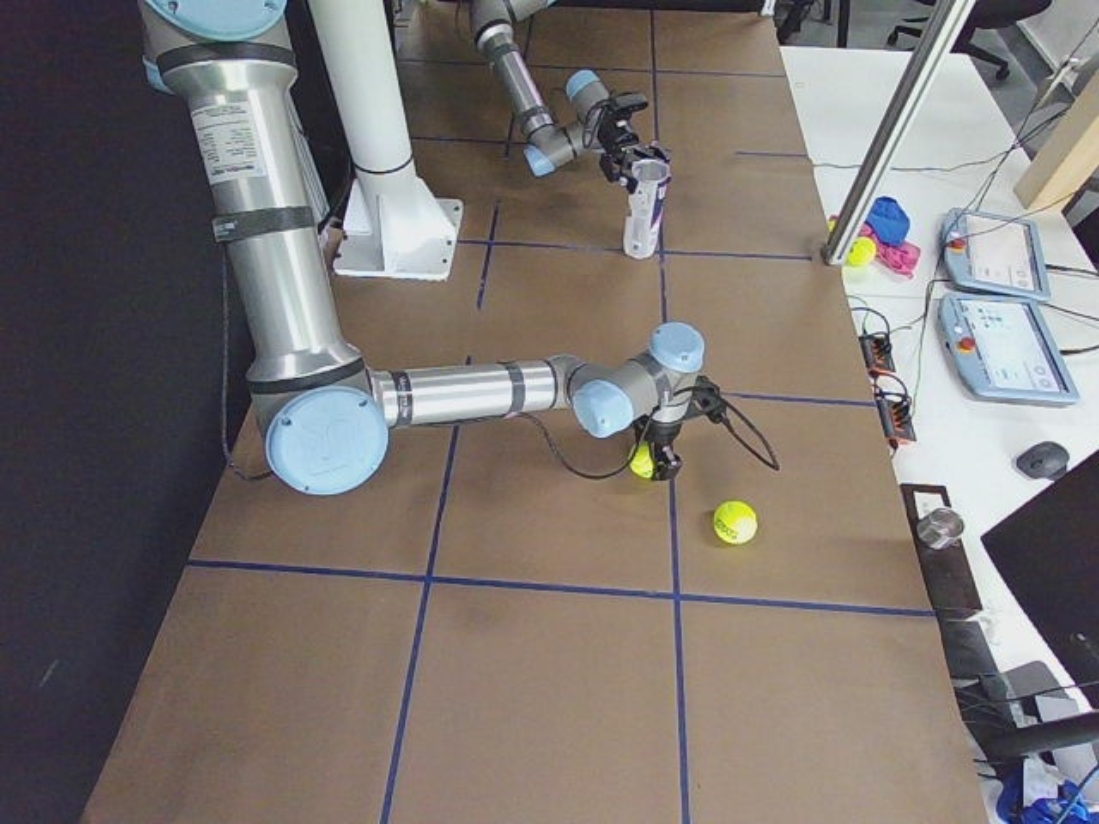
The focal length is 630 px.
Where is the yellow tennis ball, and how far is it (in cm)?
(735, 521), 101.8 cm
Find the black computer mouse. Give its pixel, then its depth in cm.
(1044, 459), 124.4 cm
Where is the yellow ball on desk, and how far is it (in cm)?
(864, 251), 154.8 cm
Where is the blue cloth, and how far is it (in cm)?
(886, 217), 168.1 cm
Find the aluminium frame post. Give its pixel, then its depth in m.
(929, 64), 1.059 m
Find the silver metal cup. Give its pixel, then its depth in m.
(940, 527), 1.088 m
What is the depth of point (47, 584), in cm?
85.6
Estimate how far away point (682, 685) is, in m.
0.94
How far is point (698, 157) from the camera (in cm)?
169.4
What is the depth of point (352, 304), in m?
1.37
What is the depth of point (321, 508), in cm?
109.3
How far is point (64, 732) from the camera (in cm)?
92.3
